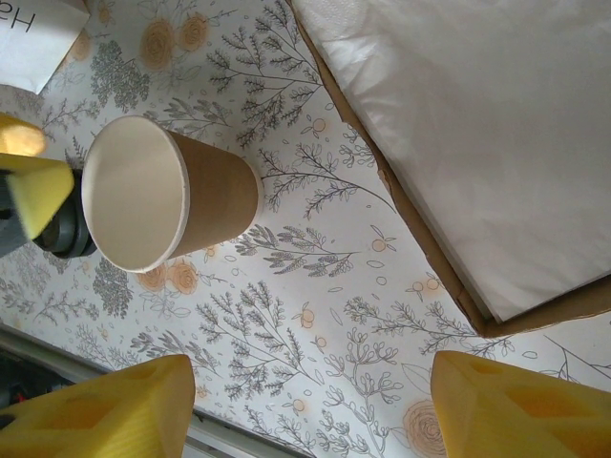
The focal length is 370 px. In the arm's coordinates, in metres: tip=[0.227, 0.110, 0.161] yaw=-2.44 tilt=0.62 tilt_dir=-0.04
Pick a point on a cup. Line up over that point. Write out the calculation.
Cup: pixel (181, 196)
Spot straight below the gripper: (424, 277)
Offset right in the image ≈ -0.102 m
Offset up in the image ≈ 0.050 m
Image right, in the arm's axes = (cos(yaw), sin(yaw)) = (cos(-2.44), sin(-2.44)) = (-0.764, -0.645)
Image up, in the arm's axes = (-sin(yaw), cos(yaw)) = (0.645, -0.764)
Move = offset right × image right + offset up × image up = -0.102 × (-0.764, -0.645) + 0.050 × (0.645, -0.764) = (0.110, 0.028) m
Goal = tip + move = (0.227, 0.110) + (0.110, 0.028) = (0.337, 0.138) m
Distance to move = √(0.110² + 0.028²) = 0.114 m
Lined up before the move (within 0.02 m)? 0.114 ≥ 0.02, so no
